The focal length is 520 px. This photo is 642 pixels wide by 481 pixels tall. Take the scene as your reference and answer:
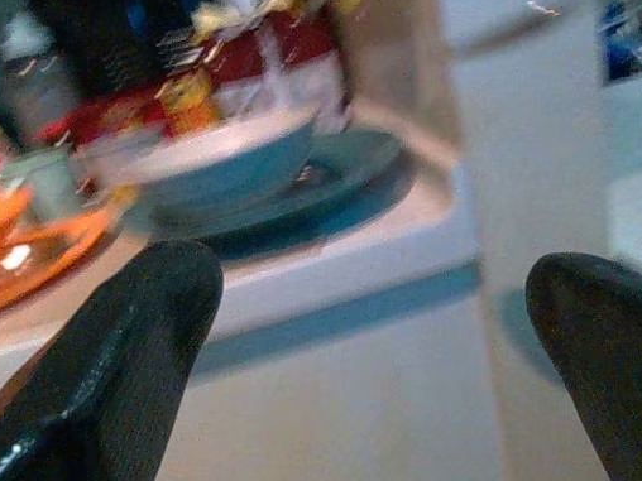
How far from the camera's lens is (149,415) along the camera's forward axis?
74 millimetres

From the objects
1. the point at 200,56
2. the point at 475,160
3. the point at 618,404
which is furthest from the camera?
the point at 200,56

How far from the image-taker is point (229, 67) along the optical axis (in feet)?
2.042

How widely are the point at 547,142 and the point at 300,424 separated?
258mm

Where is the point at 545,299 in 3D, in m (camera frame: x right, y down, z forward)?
(0.043, 0.011, 0.097)

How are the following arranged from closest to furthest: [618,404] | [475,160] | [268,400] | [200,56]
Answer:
1. [618,404]
2. [475,160]
3. [268,400]
4. [200,56]

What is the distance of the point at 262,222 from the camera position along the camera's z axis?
334 millimetres

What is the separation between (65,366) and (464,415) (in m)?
0.375

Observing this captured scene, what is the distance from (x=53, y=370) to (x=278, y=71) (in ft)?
1.939

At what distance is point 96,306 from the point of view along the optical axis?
0.073 meters

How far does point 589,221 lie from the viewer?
12.80 inches

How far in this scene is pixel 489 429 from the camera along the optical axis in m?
0.398

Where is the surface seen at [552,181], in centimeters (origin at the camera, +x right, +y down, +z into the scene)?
(14.2, -3.6, 31.1)

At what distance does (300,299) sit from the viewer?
33.4 cm

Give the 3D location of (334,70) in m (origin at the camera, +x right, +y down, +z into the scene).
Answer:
(0.016, -0.205, 0.612)

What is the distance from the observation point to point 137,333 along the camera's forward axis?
0.068 m

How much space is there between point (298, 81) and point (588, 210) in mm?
384

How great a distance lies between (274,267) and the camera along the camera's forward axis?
319 mm

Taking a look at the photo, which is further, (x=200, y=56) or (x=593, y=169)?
(x=200, y=56)

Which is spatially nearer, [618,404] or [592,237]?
[618,404]

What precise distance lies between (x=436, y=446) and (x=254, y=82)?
1.475ft

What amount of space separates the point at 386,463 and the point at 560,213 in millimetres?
230
